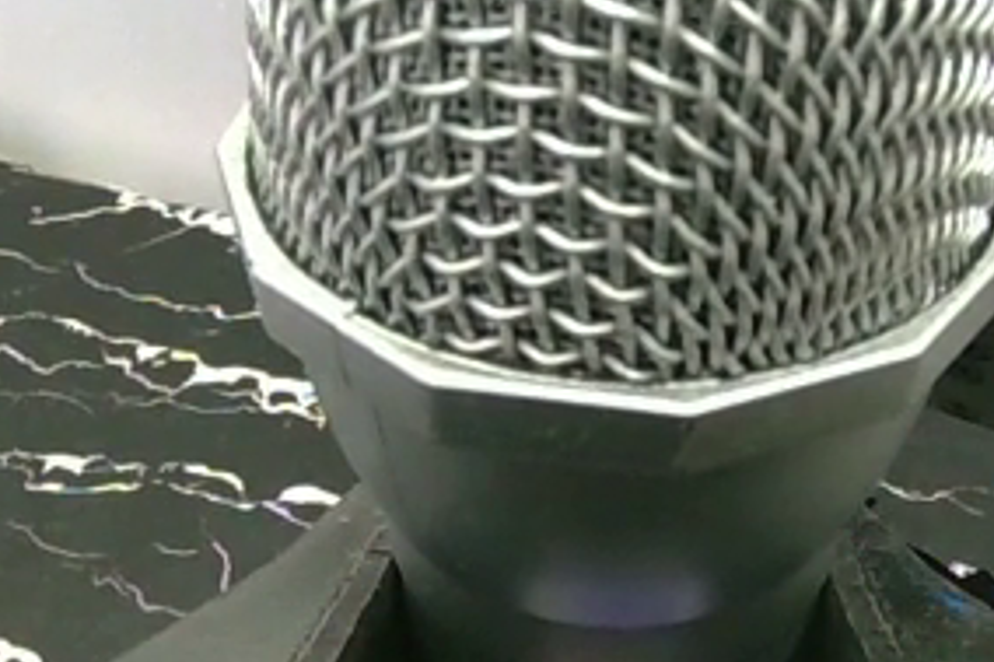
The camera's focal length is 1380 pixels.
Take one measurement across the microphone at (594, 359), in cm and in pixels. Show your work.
True size: about 3.6 cm
Opposite edges: (301, 362), (952, 356)
Apparent size = sqrt((952 - 301)^2 + (362 - 356)^2) = 651 px
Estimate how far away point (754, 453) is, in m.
0.074
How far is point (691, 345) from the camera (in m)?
0.069
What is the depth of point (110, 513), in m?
0.537
